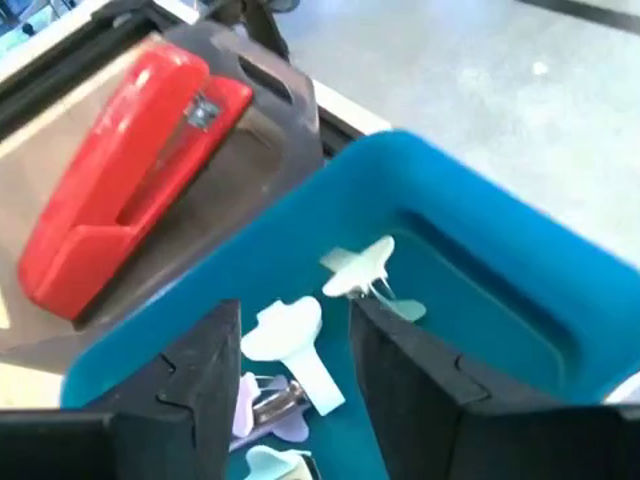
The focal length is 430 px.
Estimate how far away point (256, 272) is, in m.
0.201
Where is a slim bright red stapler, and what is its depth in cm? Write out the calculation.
Pixel: (174, 108)
Edges: (28, 297), (206, 65)
Size in pixels = √((206 - 28)² + (297 - 65)²) = 292 px
Physical size ≈ 16.4 cm
Distance from the camera = focal length × physical size / size in pixels = 430 × 16.4 / 292 = 24.2 cm
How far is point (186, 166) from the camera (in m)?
0.261
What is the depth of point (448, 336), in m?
0.197
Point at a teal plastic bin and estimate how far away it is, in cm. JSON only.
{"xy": [540, 306], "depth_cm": 17.6}
